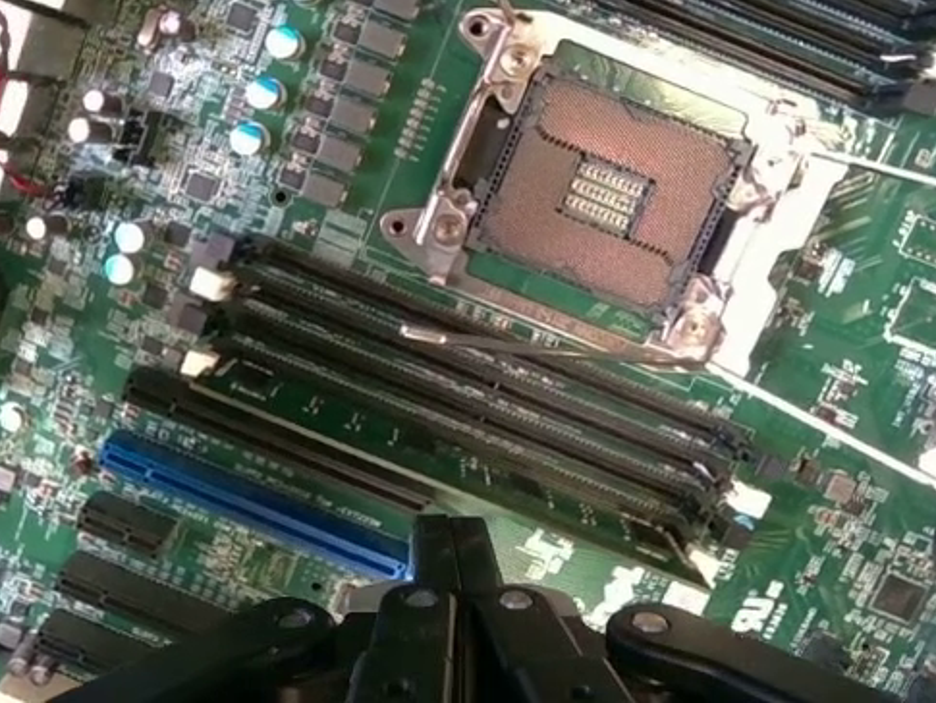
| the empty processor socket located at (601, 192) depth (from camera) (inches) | 7.9 |
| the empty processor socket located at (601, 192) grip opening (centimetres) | 5.9 |
